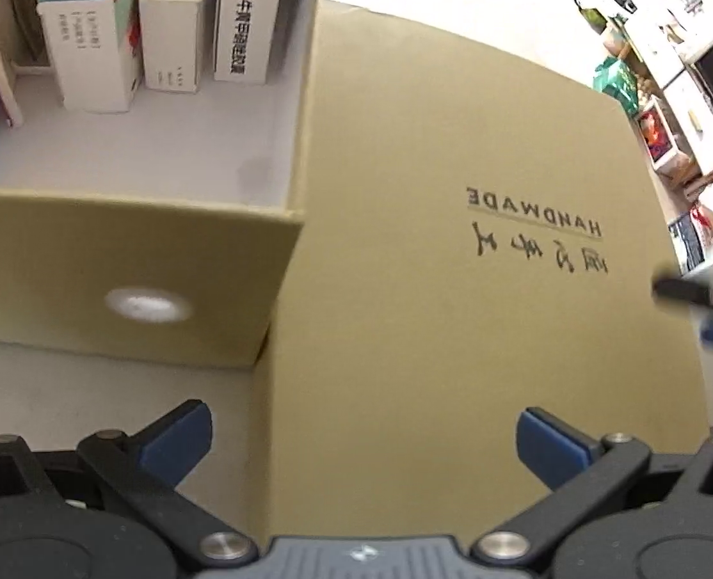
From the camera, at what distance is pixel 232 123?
219mm

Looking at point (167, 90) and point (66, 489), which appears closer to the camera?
point (66, 489)

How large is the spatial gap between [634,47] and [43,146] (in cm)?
246.1

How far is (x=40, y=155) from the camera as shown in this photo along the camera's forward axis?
18.1 cm

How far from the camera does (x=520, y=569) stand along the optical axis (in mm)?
55

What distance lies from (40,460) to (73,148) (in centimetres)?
16.4

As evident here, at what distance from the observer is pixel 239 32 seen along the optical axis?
0.194m

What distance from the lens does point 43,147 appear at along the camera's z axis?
18.3 centimetres

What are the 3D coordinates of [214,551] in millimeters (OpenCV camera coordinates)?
(-20, 37, 58)

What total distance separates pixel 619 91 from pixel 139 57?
2.025 m

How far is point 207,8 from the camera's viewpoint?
7.10 inches

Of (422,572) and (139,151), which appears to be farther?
(139,151)

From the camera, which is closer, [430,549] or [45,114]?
[430,549]

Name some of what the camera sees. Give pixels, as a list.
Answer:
- open cardboard box (73, 258)
- flat tan box lid (463, 297)

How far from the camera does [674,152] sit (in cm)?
160.6

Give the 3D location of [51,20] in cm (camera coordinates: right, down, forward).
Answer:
(-12.0, -10.6, 13.7)

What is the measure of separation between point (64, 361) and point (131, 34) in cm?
14.2

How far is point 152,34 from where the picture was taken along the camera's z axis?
0.175 m
